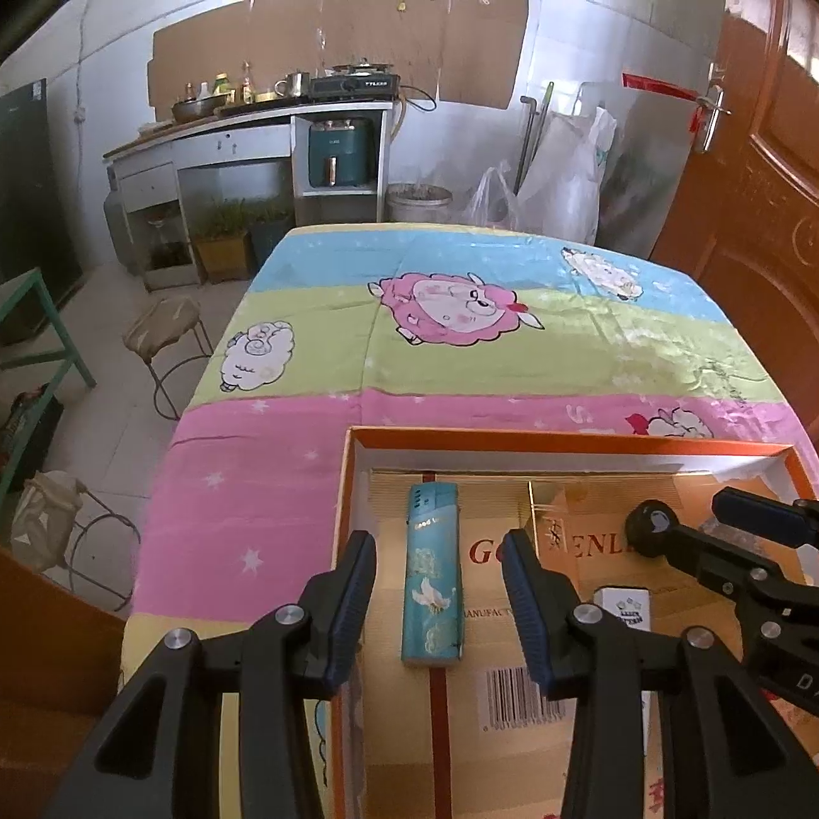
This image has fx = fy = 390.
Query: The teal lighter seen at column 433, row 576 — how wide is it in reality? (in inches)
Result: My estimate is 0.8 inches.
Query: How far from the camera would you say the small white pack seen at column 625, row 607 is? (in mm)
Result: Somewhere near 141 millimeters.
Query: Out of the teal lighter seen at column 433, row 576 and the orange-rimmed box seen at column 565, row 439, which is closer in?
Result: It's the teal lighter.
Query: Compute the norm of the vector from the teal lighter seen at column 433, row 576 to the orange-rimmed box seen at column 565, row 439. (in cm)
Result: It's about 8.9 centimeters.
